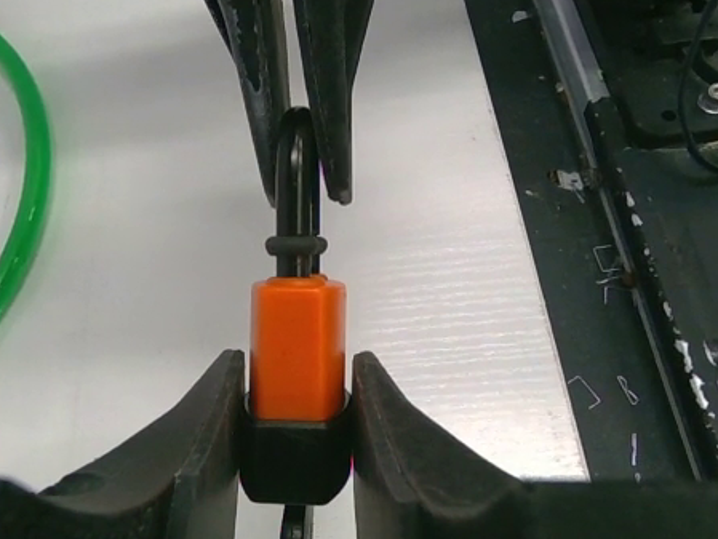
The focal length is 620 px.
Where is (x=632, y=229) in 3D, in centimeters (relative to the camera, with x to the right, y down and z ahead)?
(11.4, -1.7, 26.9)

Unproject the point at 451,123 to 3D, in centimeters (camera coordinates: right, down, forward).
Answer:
(4.3, -6.8, 29.9)

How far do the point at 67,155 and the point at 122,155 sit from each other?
0.095ft

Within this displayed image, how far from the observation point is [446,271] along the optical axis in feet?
0.857

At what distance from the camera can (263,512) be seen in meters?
0.217

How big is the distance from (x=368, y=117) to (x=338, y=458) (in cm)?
21.6

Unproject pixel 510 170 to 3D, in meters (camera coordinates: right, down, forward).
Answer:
(0.072, -0.047, 0.305)

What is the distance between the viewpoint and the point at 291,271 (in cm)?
11.9

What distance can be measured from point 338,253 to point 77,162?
14.1cm

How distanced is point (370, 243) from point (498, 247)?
2.11 inches

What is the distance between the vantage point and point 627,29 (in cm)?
30.8

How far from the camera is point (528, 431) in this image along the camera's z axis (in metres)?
0.229

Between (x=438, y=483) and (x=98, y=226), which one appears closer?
(x=438, y=483)

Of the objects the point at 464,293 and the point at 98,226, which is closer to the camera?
the point at 464,293

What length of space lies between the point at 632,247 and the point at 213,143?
19.5cm

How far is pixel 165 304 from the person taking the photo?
0.848 ft

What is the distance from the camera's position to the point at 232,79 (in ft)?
1.047

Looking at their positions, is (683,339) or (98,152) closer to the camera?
(683,339)

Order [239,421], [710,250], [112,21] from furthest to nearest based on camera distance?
[112,21] → [710,250] → [239,421]

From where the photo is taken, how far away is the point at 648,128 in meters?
0.280

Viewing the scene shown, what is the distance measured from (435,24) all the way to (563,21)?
0.210ft

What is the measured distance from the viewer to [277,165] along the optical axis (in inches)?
4.89

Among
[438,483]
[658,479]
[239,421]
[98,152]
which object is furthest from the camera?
[98,152]
